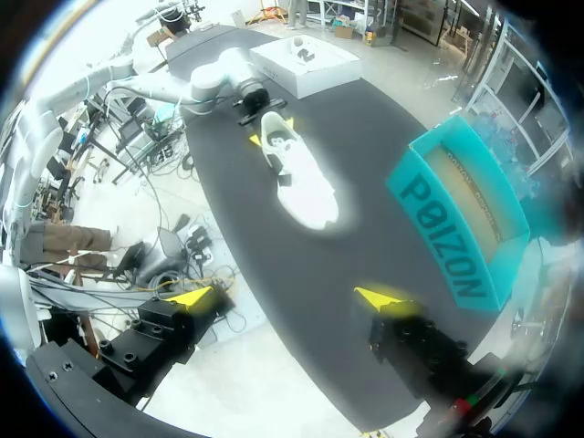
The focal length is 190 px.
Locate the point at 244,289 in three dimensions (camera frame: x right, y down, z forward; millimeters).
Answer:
(-240, 394, 1046)

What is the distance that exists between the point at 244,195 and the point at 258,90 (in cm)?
27.4

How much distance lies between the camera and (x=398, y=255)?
0.380m

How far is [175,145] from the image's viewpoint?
160.8 cm

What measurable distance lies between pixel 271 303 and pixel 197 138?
559 mm

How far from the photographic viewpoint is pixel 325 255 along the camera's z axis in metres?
0.405

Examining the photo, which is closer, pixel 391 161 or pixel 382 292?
pixel 382 292

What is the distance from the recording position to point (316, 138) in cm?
49.3

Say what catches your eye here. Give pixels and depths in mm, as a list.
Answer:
- sneaker [297, 173]: 374 mm

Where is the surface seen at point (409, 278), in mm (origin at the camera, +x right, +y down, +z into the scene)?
(283, 132, 361)

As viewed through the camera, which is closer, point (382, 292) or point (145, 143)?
point (382, 292)

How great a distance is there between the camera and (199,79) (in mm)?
399

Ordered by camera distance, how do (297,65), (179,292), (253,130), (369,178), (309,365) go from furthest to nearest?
(179,292) → (297,65) → (253,130) → (369,178) → (309,365)

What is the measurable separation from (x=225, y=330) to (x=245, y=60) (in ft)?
4.275

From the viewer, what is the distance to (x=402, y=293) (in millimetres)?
355

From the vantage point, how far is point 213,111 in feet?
1.950

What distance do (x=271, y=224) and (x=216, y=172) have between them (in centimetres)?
22.3

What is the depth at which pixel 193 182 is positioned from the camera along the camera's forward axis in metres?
1.439
